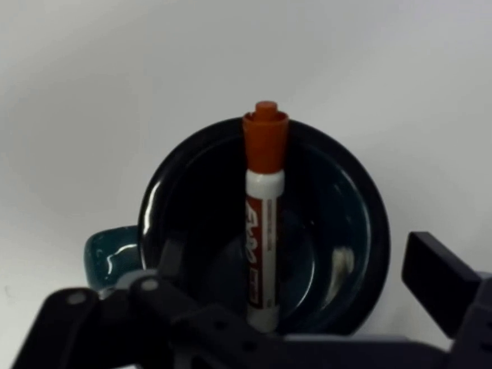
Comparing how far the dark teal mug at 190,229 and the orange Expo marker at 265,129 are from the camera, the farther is the dark teal mug.
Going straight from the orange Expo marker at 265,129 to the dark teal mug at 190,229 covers six centimetres.
